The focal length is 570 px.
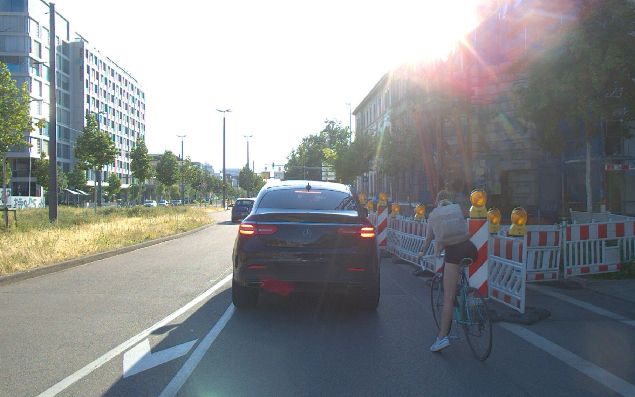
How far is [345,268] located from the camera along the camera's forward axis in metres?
6.97

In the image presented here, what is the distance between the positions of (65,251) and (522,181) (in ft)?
40.2

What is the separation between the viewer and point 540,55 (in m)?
11.7

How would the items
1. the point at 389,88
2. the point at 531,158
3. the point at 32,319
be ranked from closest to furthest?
the point at 32,319 → the point at 531,158 → the point at 389,88

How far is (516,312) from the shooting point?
24.1ft

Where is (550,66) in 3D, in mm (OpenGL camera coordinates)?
(5093, 2742, -12318)

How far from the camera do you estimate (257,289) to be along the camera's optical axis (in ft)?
24.7

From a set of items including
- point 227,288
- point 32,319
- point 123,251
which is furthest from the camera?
point 123,251

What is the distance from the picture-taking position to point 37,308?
7697mm

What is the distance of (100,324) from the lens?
22.4 feet

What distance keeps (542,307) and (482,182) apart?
7770 millimetres

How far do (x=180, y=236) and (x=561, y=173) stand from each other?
13115 millimetres

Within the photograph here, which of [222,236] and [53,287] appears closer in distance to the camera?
[53,287]

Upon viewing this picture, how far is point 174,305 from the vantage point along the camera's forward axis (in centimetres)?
799

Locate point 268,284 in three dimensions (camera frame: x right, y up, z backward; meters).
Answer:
(-0.59, -1.01, -6.93)

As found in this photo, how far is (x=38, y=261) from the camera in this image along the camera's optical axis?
37.2ft

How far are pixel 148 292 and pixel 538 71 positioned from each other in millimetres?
9029

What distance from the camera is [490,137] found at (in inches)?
667

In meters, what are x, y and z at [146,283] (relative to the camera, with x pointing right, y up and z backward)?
(-2.97, -1.40, -9.84)

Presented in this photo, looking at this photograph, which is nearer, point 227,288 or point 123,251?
point 227,288

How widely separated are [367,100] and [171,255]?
51.7 meters

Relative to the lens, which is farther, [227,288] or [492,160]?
[492,160]

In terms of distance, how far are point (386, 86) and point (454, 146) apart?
124ft
